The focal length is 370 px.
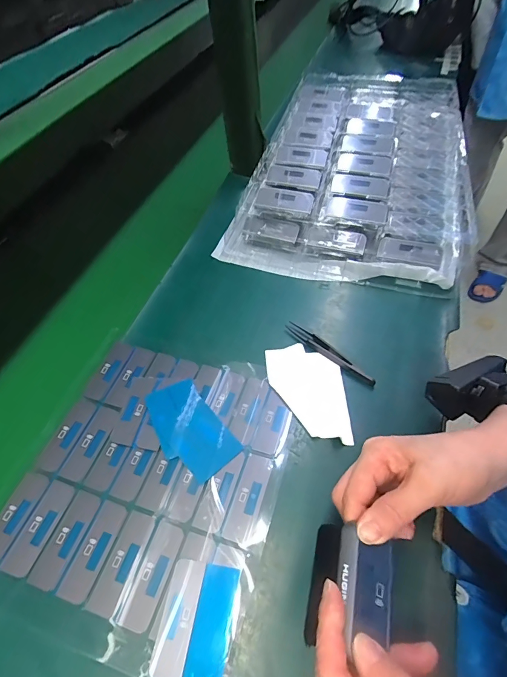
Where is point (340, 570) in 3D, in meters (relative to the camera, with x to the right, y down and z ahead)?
(0.053, 0.142, 0.224)

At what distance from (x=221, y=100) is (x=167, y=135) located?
16.4cm

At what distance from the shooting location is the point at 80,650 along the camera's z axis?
25.6cm

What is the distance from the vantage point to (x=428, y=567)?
0.274 meters

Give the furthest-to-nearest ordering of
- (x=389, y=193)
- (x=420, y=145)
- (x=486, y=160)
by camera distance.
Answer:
(x=486, y=160), (x=420, y=145), (x=389, y=193)

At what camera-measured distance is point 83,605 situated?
27.1cm

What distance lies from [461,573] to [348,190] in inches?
18.24

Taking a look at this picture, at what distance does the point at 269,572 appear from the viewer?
278mm

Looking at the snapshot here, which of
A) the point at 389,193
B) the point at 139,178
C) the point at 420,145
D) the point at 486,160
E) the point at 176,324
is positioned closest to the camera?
the point at 176,324

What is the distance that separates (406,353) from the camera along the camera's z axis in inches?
15.37

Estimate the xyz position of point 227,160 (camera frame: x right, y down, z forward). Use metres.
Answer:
(-0.040, -0.276, 0.569)

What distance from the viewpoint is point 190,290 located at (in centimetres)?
46.1

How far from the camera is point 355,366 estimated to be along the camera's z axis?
1.226 feet

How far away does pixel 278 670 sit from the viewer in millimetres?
247

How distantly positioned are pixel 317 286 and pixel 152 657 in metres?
0.381

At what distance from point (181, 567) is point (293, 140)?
587 millimetres

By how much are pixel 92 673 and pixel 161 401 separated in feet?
0.661

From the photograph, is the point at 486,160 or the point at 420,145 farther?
the point at 486,160

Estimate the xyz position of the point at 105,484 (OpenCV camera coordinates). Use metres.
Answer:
(-0.130, 0.128, 0.322)

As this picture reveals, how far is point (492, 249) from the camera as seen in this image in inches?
53.10

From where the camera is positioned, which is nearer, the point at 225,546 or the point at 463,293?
the point at 225,546

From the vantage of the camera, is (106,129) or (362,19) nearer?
(106,129)

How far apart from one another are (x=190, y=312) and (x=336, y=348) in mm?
176
